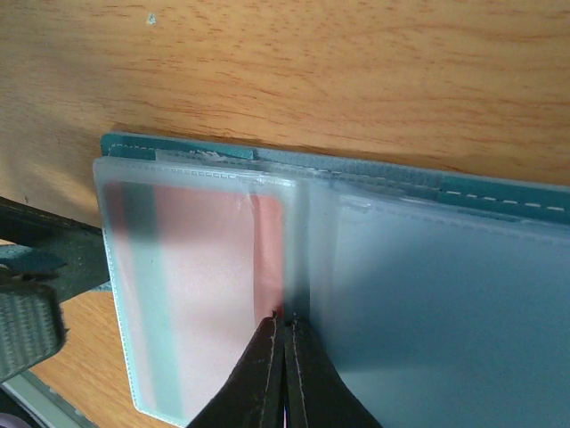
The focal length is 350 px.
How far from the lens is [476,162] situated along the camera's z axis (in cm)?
6.4

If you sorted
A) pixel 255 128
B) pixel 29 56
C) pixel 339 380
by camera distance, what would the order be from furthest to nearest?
pixel 29 56, pixel 255 128, pixel 339 380

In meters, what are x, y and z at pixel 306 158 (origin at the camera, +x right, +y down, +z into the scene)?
(0.006, -0.012, 0.081)

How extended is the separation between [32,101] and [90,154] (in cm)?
3.6

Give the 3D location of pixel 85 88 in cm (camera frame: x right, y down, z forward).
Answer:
(-6.4, -4.0, 11.4)

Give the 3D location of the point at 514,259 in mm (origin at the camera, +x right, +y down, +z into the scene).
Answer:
(41, 9, 62)

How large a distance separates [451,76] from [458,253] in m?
0.033

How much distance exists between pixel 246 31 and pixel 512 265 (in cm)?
7.3

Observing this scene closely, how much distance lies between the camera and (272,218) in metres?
0.083

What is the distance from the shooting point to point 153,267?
0.104 meters

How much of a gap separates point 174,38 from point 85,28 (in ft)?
0.121

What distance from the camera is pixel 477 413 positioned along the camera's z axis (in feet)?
0.245

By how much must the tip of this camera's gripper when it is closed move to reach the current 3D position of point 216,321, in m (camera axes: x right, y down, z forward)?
(-0.019, -0.002, 0.005)

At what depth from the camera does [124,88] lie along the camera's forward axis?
105 mm

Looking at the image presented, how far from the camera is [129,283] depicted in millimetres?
111

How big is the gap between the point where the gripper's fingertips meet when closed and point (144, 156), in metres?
0.066

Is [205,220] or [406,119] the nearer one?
[406,119]

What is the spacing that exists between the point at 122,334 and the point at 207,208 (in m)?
0.065

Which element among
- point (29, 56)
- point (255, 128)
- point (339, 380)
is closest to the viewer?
point (339, 380)

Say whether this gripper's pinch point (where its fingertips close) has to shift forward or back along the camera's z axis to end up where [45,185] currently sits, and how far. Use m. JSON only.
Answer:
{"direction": "forward", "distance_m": 0.049}

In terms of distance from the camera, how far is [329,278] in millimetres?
82

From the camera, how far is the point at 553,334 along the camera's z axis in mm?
63

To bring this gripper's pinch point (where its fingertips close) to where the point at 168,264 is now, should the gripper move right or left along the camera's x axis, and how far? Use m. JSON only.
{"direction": "left", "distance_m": 0.034}

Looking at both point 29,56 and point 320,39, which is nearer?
point 320,39

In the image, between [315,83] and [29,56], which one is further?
[29,56]

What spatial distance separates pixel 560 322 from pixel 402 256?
0.029 m

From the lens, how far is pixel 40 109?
0.130 metres
